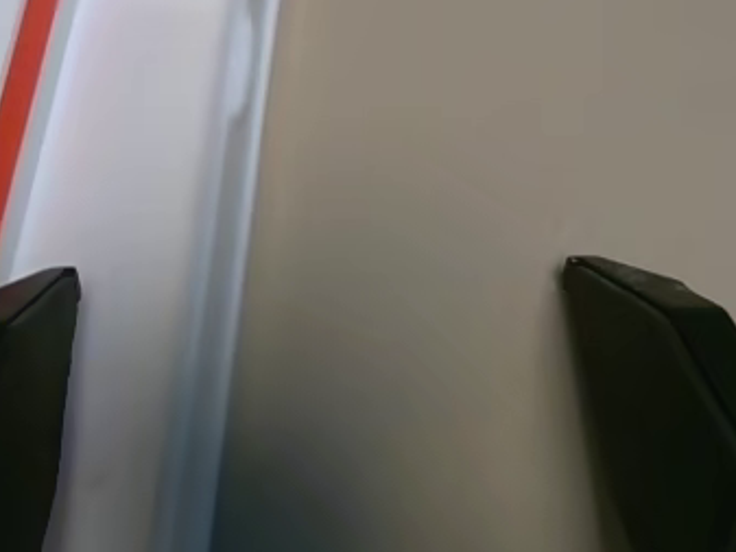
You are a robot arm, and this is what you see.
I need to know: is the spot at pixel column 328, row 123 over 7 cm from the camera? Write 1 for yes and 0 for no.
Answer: 1
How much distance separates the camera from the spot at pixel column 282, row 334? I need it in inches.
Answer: 4.8 in
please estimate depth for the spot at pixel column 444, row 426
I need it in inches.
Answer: 4.6 in
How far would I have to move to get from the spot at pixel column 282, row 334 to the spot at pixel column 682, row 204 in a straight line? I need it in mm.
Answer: 58 mm
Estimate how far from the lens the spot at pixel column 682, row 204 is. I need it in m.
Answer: 0.126 m
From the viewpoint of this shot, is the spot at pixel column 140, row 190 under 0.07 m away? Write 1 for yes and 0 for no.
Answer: 0
